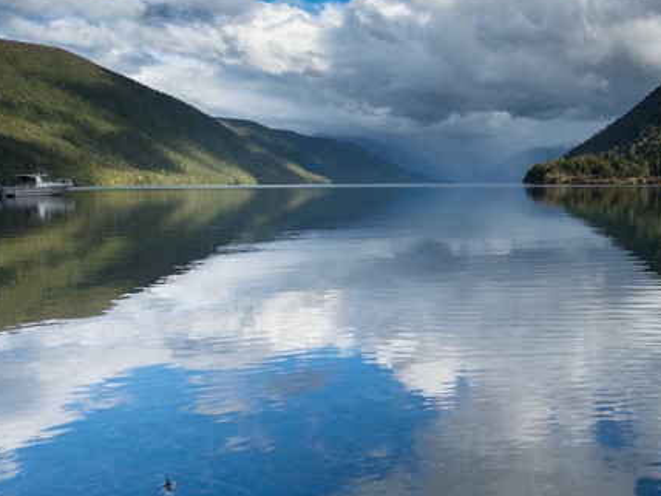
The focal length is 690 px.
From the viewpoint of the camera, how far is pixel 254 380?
1901 cm

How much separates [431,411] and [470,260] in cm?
2899

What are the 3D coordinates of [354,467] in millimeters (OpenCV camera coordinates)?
(494, 4041, 12724)

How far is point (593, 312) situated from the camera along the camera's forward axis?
24.9m

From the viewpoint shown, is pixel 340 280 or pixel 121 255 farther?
pixel 121 255

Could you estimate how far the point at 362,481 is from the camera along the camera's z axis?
12.1 m

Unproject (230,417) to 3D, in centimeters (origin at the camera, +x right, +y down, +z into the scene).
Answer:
(-209, 380, 1603)

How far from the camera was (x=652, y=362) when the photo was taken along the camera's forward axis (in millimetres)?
17886

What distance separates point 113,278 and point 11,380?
19.7m

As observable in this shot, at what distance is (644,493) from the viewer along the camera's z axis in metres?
10.4

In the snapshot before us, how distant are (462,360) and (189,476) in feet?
29.4

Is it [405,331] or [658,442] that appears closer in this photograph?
[658,442]

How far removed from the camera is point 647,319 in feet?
76.4

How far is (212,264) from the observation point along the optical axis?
45.0m

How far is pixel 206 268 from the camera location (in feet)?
143

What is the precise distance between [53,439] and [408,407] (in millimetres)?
7397

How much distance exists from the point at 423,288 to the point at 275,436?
19313 mm

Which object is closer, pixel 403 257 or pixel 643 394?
pixel 643 394

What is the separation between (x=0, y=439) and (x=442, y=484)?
31.6 feet

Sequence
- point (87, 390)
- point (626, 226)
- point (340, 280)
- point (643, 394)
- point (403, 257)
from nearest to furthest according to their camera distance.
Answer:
point (643, 394), point (87, 390), point (340, 280), point (403, 257), point (626, 226)

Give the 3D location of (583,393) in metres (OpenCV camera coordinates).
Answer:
(6.09, 3.53, 15.69)

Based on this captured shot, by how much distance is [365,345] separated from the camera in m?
22.1

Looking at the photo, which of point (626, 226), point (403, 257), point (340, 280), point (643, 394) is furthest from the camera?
point (626, 226)
